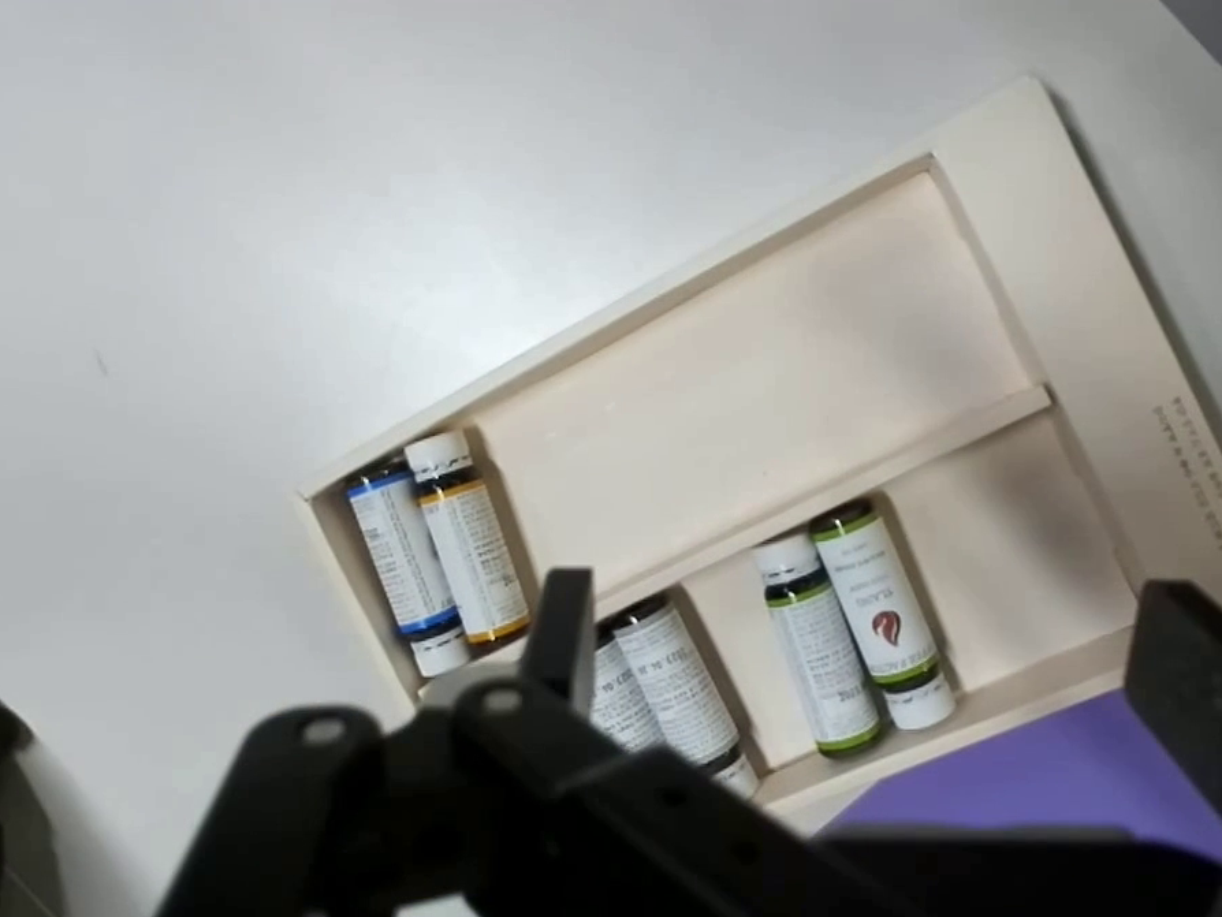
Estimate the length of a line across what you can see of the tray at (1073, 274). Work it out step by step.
Real size ≈ 18.4 cm
Edges: (655, 283), (893, 772)
Size in pixels = sqrt((893 - 655)^2 + (772 - 283)^2) = 544 px
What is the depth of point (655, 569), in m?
0.356
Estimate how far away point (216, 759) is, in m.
0.412
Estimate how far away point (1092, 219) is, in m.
0.300
